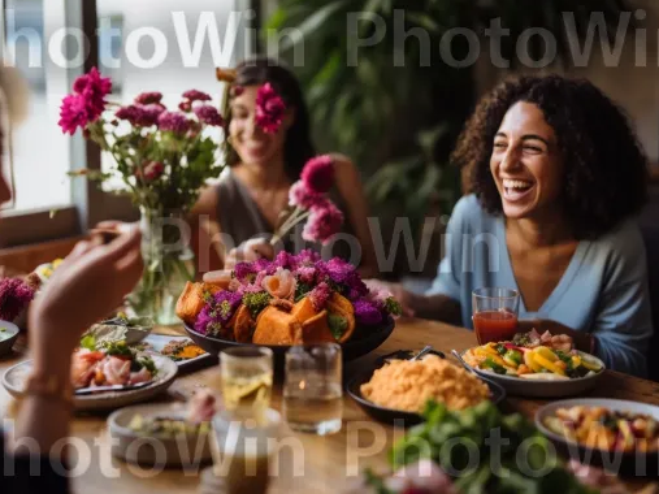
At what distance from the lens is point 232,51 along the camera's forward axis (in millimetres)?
4112

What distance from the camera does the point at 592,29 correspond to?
482 cm

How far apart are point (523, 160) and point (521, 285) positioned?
354 mm

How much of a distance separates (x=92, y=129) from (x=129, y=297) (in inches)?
16.0

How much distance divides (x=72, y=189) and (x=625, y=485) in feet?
8.27

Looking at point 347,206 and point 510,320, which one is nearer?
point 510,320

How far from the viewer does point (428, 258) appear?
15.5ft

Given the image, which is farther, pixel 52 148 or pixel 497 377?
pixel 52 148

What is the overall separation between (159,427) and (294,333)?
37 centimetres

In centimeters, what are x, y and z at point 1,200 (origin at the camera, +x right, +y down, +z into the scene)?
(-45, -6, 118)

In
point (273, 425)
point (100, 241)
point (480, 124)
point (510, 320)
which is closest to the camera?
point (273, 425)

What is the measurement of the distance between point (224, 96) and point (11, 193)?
1.06 m

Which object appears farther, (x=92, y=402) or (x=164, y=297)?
(x=164, y=297)

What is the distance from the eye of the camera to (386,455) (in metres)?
1.32

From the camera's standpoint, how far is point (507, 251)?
238 cm

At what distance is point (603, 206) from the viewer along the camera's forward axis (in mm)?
2240

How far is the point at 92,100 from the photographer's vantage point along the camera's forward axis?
1.90 metres

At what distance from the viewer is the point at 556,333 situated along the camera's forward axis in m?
1.97

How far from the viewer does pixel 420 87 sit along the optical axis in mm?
4246

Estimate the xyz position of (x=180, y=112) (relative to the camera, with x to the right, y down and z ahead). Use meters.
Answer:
(-0.35, -0.32, 2.01)

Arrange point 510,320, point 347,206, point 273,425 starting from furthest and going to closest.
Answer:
point 347,206, point 510,320, point 273,425

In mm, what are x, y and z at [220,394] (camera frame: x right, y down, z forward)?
(-203, 275, 1595)

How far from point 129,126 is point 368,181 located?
2712 mm
